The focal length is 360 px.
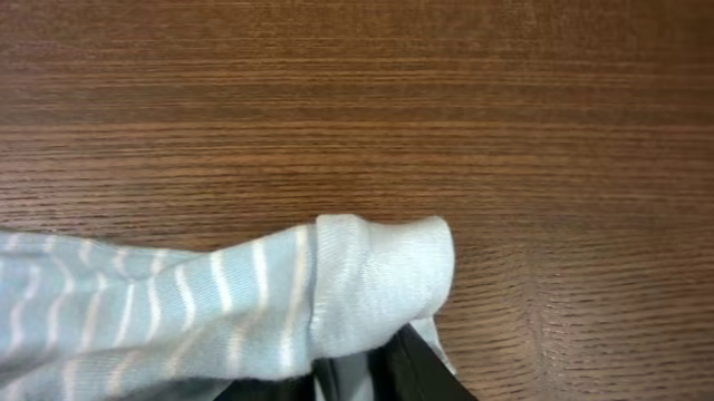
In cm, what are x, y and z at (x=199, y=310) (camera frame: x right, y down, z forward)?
(-4.6, 3.3, 10.6)

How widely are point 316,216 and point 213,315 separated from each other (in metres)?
0.042

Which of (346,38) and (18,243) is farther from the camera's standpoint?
(346,38)

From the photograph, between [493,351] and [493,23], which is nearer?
[493,351]

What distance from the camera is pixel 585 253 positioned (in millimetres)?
120

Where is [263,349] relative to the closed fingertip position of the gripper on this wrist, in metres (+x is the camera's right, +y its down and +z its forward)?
(-0.018, -0.005, -0.024)

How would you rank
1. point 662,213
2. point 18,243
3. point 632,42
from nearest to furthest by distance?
point 18,243 → point 662,213 → point 632,42

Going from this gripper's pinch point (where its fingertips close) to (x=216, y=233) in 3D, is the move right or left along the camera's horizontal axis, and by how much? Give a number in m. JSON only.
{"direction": "left", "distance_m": 0.042}

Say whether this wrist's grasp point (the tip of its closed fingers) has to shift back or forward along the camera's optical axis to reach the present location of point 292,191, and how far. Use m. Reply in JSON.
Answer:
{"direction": "forward", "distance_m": 0.022}

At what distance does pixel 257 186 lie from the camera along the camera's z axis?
11.6 centimetres

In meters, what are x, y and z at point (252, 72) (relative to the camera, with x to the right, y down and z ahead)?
(-0.036, -0.045, 0.127)

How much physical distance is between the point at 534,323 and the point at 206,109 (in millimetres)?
127

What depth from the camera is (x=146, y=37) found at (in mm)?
127

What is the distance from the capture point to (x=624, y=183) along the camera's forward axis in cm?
12.8

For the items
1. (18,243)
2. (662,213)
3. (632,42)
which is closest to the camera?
(18,243)

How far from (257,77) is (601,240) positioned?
13.1 centimetres

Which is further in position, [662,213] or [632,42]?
[632,42]

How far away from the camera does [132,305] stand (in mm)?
106

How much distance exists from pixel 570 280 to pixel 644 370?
3.3cm

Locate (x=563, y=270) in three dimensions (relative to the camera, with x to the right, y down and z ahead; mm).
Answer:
(69, 23, 117)

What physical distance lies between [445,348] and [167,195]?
9.7 centimetres

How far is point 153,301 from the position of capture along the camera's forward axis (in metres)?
0.106

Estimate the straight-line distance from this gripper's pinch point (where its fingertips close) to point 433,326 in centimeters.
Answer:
2.7

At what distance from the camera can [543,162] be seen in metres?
0.128

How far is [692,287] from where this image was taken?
120 millimetres

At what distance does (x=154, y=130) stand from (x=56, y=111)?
3.2cm

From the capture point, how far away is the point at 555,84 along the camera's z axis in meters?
0.138
